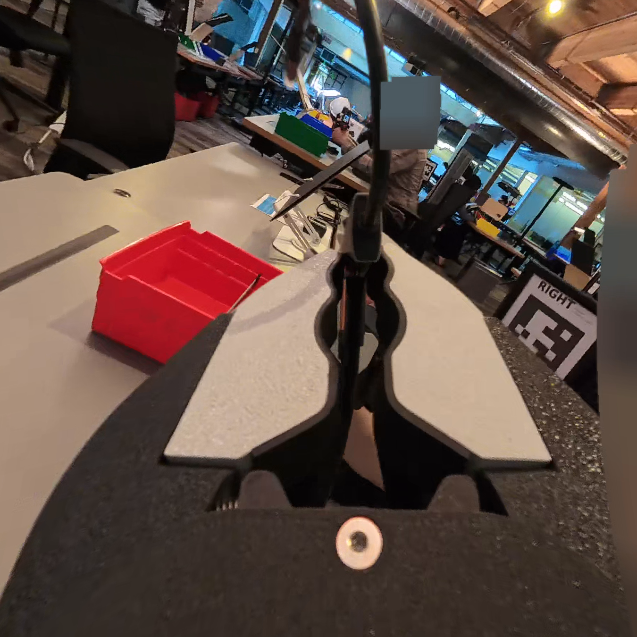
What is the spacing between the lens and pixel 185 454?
0.069 m

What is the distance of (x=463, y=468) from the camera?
6.4 cm

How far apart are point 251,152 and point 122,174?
1.032 m

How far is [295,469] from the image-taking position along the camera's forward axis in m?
0.077

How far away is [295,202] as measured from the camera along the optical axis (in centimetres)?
87.5

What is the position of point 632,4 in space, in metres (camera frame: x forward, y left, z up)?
(3.276, -3.288, 3.292)

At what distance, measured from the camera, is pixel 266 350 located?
0.087 metres

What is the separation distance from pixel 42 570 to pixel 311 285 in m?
0.072

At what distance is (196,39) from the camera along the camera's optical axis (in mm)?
3923

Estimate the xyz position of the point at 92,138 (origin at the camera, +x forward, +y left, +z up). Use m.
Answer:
(1.263, 0.722, 0.591)

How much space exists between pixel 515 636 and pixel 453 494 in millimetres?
18

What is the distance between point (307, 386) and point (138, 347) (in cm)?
48.2

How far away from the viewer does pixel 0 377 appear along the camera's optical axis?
0.415m

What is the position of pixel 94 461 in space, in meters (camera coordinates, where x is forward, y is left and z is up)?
(0.070, 0.036, -0.022)

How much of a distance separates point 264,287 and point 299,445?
48 mm

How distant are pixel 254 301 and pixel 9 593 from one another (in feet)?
0.207

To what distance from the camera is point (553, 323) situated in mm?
802

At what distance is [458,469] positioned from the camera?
0.213ft
